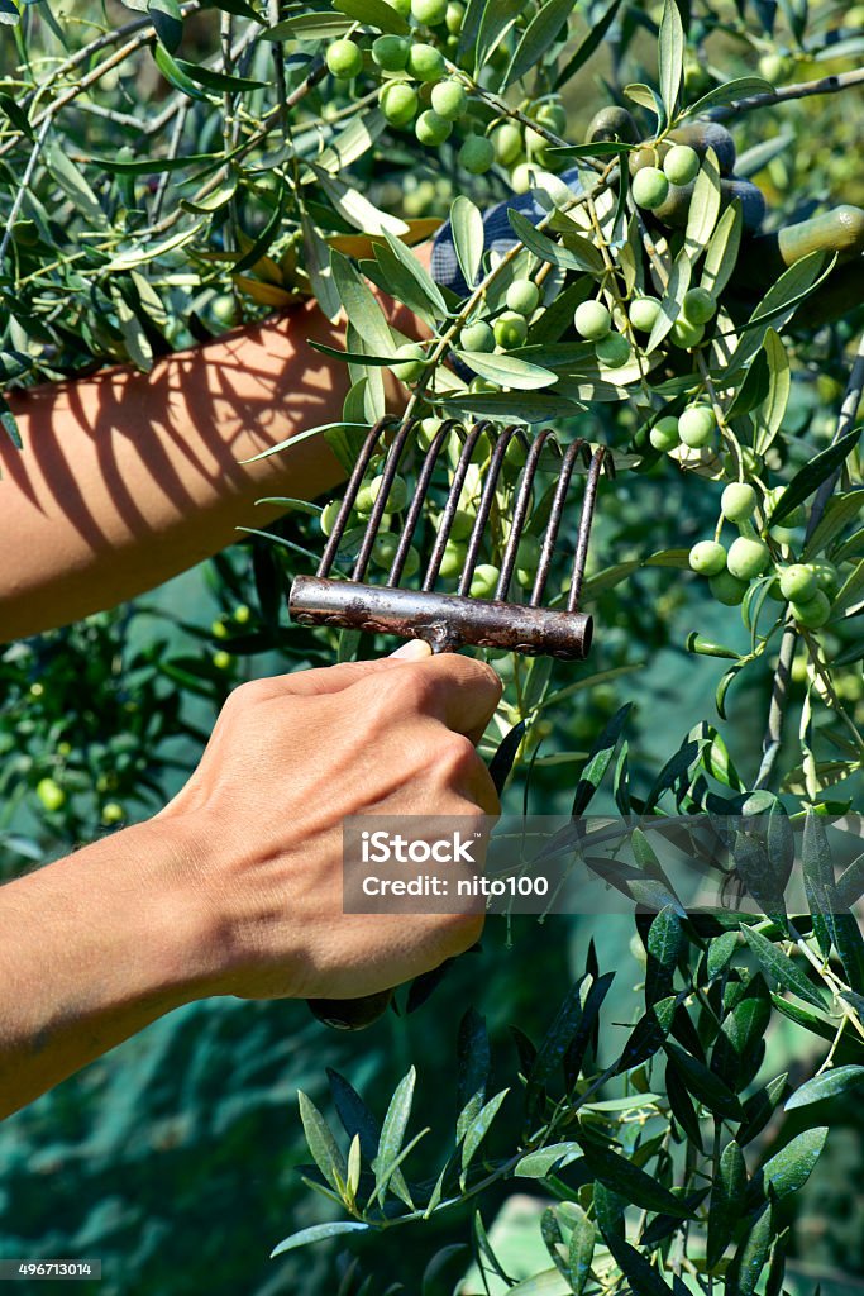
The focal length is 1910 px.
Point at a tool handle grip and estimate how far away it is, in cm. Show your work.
Position in the image: (352, 1011)
Endpoints: (314, 1015), (388, 1006)
Size in the image = √((388 - 314)² + (1015 - 1006)²) = 75 px
Physical size ≈ 2.5 cm
Distance = focal length · physical size / size in the image = 1910 · 2.5 / 75 = 63.7 cm
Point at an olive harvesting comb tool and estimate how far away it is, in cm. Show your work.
Position in the image: (461, 605)
Endpoints: (310, 1005), (511, 424)
Size in the image = √((511 - 310)² + (1005 - 424)²) = 615 px
Physical size ≈ 20.9 cm
Distance = focal length · physical size / size in the image = 1910 · 20.9 / 615 = 64.9 cm
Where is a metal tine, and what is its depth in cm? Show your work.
Position in the image: (452, 503)
Endpoints: (424, 592), (481, 419)
Size in the image = √((481 - 424)² + (592 - 419)²) = 182 px
Physical size ≈ 6.2 cm
Distance = focal length · physical size / size in the image = 1910 · 6.2 / 182 = 65.1 cm
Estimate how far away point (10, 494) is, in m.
0.909
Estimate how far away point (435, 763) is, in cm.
61.0
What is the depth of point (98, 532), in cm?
91.1
